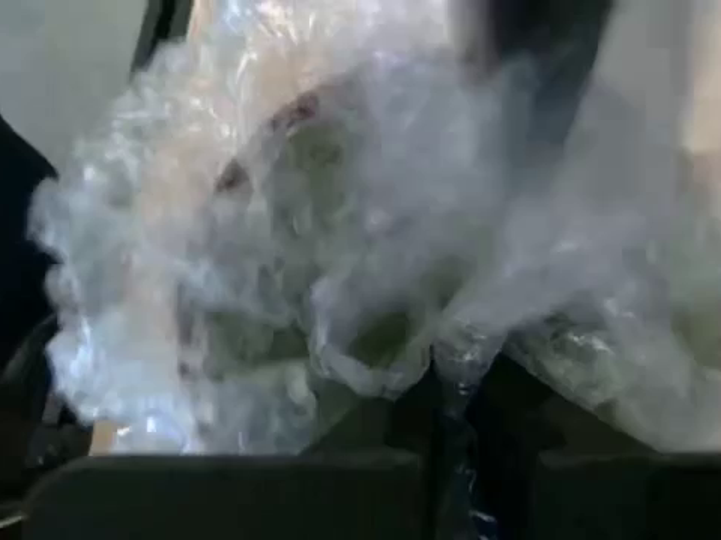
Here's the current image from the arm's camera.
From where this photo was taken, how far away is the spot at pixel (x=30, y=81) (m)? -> About 1.013 m.
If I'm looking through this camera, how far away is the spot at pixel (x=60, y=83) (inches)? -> The camera is 39.8 in from the spot at pixel (x=60, y=83).
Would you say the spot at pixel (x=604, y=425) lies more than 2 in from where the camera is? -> Yep
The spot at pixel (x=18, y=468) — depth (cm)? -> It's roughly 16.1 cm from the lens.
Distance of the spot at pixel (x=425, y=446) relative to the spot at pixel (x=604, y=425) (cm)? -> Around 2.4 cm.
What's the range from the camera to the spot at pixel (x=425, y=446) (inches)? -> Depth: 2.3 in.
